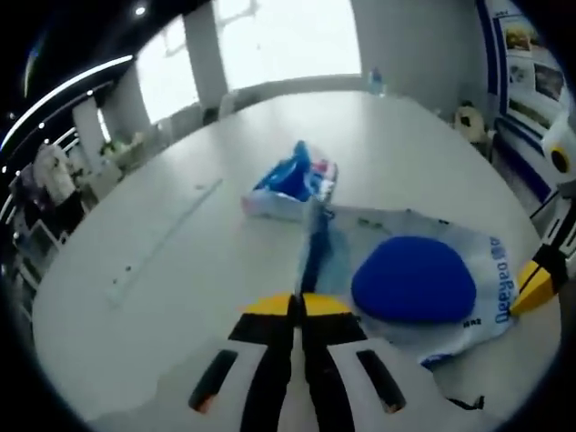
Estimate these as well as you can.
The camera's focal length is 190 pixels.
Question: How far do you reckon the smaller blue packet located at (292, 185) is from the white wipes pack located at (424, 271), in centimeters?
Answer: About 17.4 cm.

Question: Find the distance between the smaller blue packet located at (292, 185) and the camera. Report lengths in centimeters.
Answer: It's 23.5 cm away.

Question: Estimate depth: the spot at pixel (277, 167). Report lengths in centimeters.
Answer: Close to 24.9 cm.

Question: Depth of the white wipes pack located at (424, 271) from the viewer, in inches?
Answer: The white wipes pack located at (424, 271) sits about 4.5 in away.

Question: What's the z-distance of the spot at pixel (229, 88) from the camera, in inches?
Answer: Roughly 83.5 in from the viewpoint.

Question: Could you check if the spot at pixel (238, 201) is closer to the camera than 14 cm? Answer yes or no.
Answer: no

